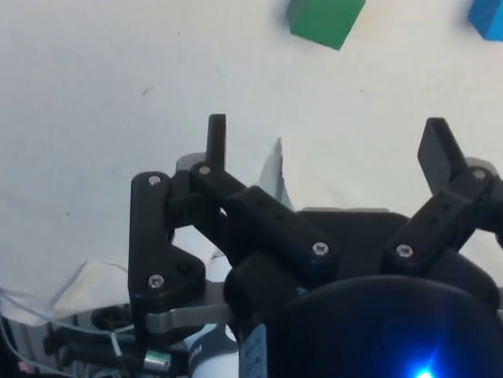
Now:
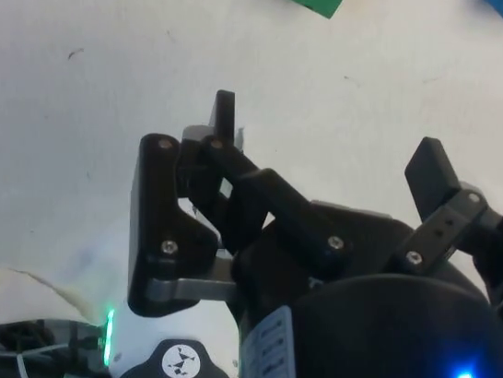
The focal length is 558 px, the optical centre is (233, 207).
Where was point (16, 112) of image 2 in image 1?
[104, 137]
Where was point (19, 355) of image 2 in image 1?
[113, 333]
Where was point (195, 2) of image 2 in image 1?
[235, 44]
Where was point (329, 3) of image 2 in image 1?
[337, 39]
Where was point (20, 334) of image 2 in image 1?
[111, 319]
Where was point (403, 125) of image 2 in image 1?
[414, 126]
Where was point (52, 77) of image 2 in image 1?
[130, 110]
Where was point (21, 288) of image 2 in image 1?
[111, 277]
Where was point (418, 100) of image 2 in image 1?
[424, 105]
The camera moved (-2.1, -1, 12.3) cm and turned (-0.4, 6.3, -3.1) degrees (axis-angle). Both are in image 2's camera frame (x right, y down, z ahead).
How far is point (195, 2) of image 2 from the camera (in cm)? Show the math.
Same point in image 1: (235, 44)
Lens distortion: small
Without the rotation = (235, 44) rotated by (0.4, -6.3, 3.1) degrees = (182, 38)
Shift in y = 38 - 2 = 36 px
Pixels from centre = 38 - 207 = -169 px
Depth = (focal length × move down - pixels from centre × move ahead) / shift = (558 × (-1) - (-169) × 12.3) / 36 = (-558 - (-2078.7)) / 36 = 1520.7 / 36 = 42.2 cm
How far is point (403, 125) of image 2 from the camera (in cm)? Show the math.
Same point in image 1: (414, 126)
Lens distortion: small
Without the rotation = (414, 126) rotated by (0.4, -6.3, 3.1) degrees = (352, 132)
Shift in x = 352 - 403 = -51 px
Pixels from centre = 352 - 233 = 119 px
Depth = (focal length × move right - pixels from centre × move ahead) / shift = (558 × (-2.1) - 119 × 12.3) / (-51) = (-1171.8 - 1463.7) / (-51) = -2635.5 / (-51) = 51.7 cm
